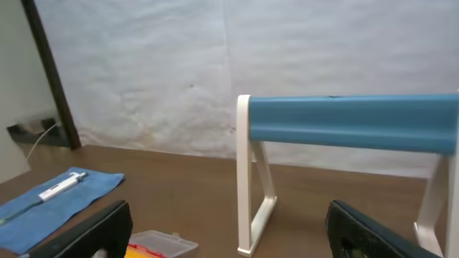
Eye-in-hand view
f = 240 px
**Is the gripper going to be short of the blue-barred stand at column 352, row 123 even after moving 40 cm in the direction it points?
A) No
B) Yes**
A) No

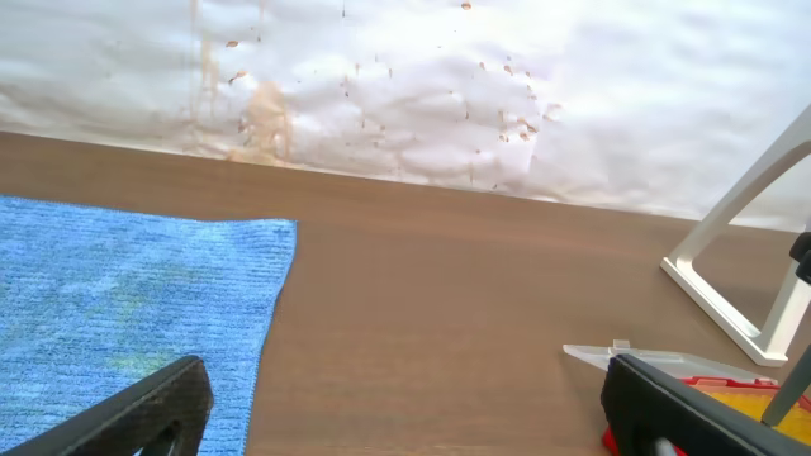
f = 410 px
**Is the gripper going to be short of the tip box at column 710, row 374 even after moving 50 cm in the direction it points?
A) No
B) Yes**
A) No

